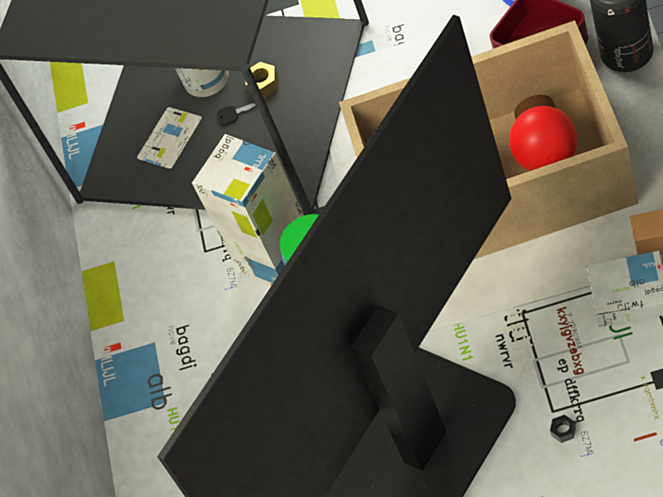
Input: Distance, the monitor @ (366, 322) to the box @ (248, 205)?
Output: 29 centimeters
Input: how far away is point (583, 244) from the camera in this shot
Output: 232 centimeters
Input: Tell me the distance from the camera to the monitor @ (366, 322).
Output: 201 centimeters
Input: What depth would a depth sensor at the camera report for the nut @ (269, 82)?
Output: 253 centimeters
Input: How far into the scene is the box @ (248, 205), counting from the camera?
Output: 223 centimeters
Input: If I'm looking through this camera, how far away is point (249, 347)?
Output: 181 centimeters
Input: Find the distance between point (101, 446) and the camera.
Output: 229 centimeters
